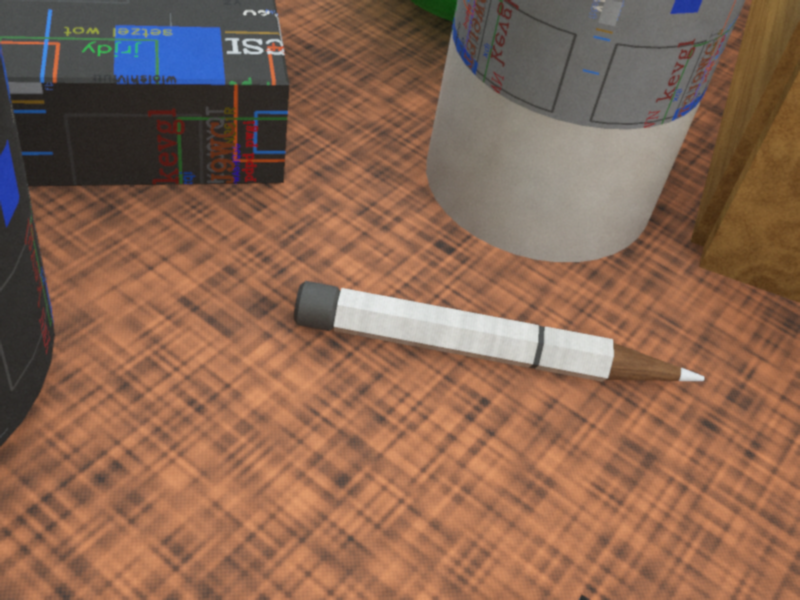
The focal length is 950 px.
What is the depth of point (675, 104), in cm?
20.3
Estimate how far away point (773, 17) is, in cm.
24.7
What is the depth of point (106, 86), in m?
0.207
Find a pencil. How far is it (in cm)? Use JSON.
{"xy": [477, 335], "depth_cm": 20.0}
